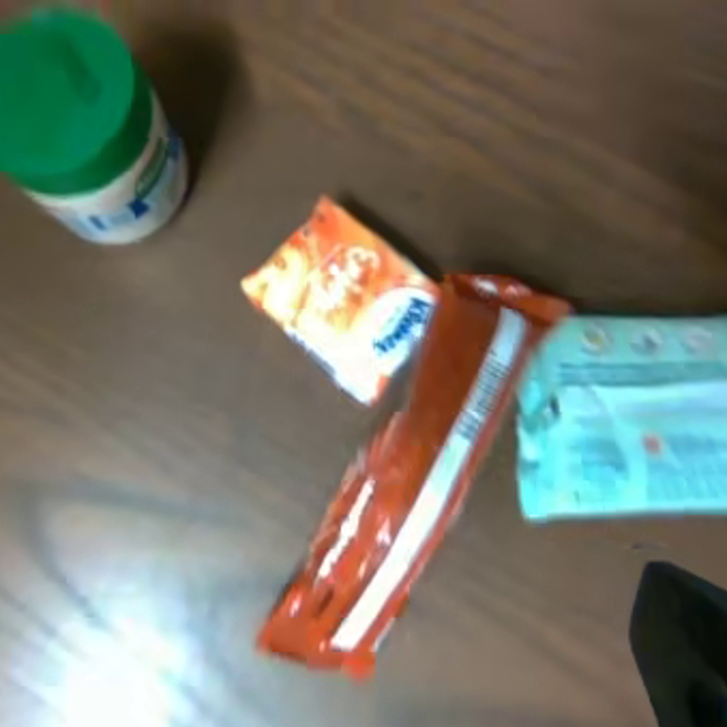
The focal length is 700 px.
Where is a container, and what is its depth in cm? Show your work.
Pixel: (69, 127)
Edge pixels: (8, 176), (148, 82)
Size in the image = √((148 − 8)² + (176 − 82)²) = 169 px
True size ≈ 6.2 cm
Depth = focal length × true size / size in the image = 700 × 6.2 / 169 = 25.7 cm
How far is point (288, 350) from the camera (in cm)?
31.1
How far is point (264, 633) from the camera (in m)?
0.289
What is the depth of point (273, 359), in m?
0.312
